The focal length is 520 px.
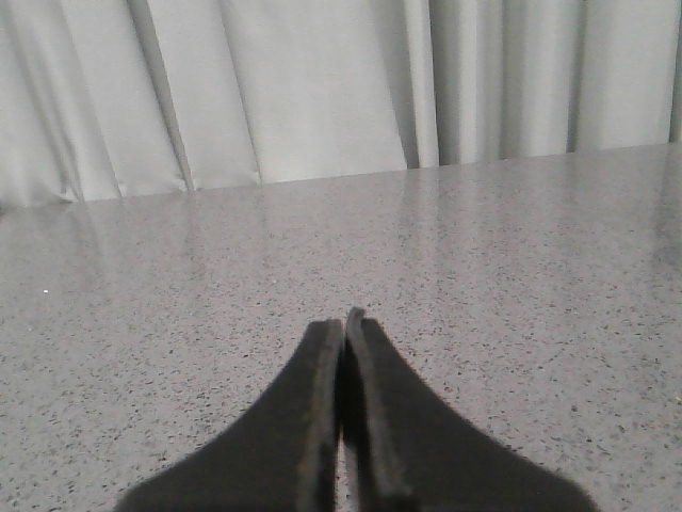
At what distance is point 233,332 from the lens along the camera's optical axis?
33.1 centimetres

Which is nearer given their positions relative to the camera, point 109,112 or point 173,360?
point 173,360

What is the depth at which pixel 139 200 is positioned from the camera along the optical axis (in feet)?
2.182

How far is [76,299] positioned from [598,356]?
1.180 ft

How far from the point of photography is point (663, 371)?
0.256 m

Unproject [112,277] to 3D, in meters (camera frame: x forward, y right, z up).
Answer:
(0.434, -0.189, -0.038)

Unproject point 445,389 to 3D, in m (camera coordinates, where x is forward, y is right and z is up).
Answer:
(0.259, 0.051, -0.078)

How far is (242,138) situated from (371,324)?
582mm

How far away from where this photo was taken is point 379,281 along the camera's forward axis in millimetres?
381

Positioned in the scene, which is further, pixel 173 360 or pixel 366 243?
pixel 366 243

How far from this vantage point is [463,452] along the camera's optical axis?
0.068m

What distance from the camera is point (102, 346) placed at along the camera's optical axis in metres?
0.330

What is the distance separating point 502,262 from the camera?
15.38 inches

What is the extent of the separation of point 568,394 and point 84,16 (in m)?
0.622

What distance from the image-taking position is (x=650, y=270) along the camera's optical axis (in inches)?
14.08

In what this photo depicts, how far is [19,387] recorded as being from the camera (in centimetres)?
29.5

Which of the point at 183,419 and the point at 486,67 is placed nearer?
the point at 183,419

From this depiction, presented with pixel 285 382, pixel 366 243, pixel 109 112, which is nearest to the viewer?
pixel 285 382

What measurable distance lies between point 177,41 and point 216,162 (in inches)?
5.87

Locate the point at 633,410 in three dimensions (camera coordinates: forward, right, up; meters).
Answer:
(0.234, 0.129, -0.079)

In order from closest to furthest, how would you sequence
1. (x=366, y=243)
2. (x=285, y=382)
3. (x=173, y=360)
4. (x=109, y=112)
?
(x=285, y=382) < (x=173, y=360) < (x=366, y=243) < (x=109, y=112)

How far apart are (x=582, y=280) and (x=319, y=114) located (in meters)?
0.407

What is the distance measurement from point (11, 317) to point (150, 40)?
37.1 centimetres
